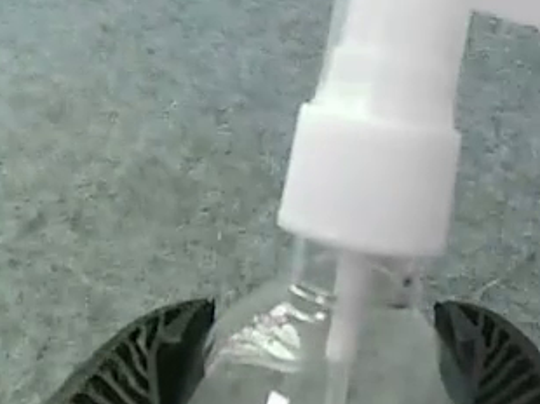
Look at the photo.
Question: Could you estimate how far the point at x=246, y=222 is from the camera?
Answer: It's 403 mm away.

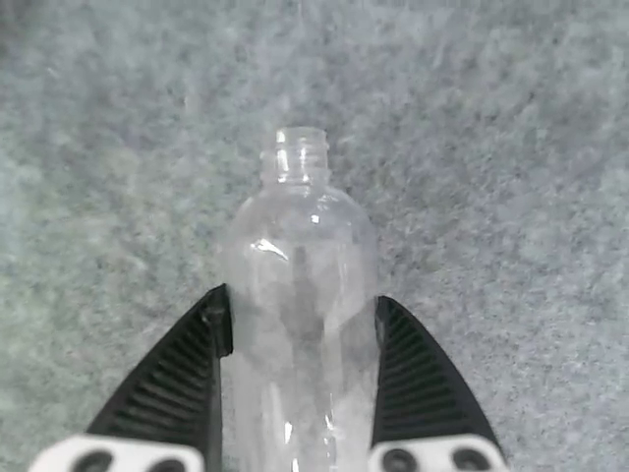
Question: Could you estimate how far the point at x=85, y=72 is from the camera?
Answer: It's 124 mm away.

